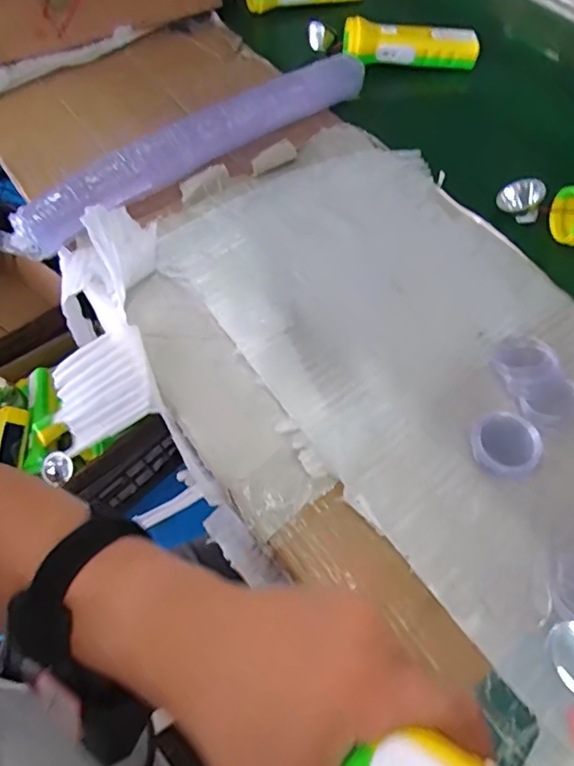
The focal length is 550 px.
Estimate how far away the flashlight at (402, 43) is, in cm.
66.2
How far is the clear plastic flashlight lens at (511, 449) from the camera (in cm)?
39.4
